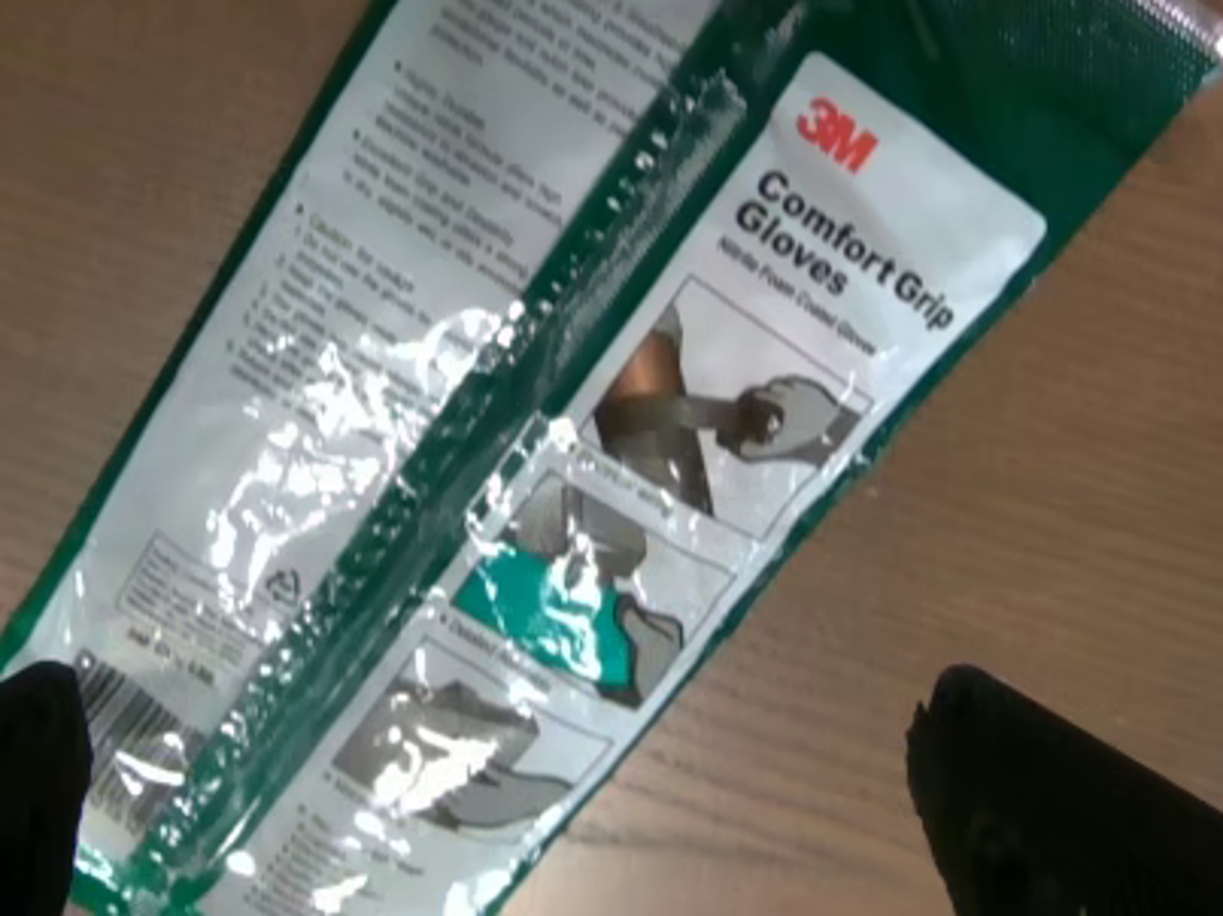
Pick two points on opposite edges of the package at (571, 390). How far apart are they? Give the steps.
Real size ≈ 13.1 cm
Endpoints: (292, 149), (776, 568)
Size in pixels = √((776 - 292)² + (568 - 149)²) = 640 px
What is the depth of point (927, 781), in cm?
9.1
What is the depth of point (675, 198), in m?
0.184
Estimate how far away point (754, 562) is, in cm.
20.7
